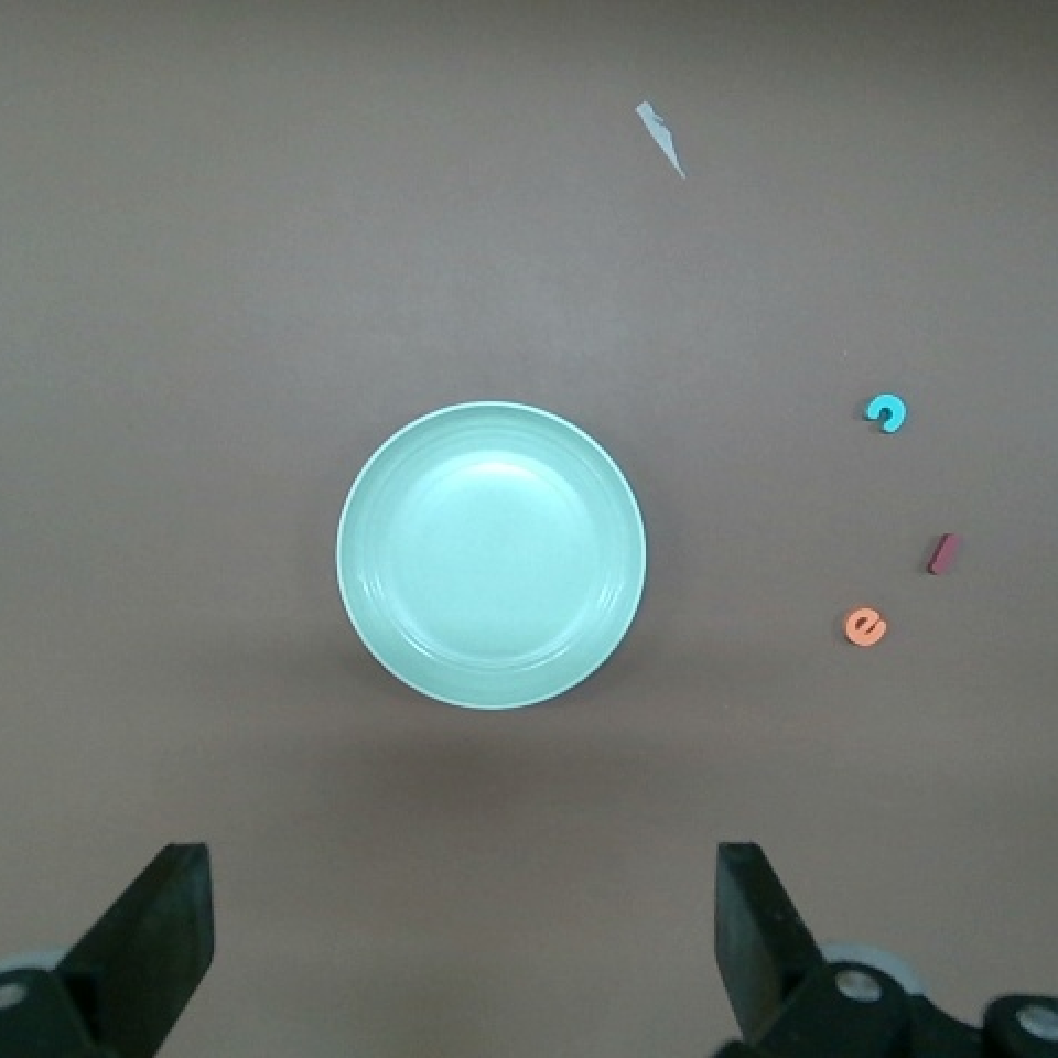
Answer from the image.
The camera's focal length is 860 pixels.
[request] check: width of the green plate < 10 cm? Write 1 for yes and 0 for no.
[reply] 0
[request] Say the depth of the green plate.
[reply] In this image, the depth of the green plate is roughly 56.2 cm.
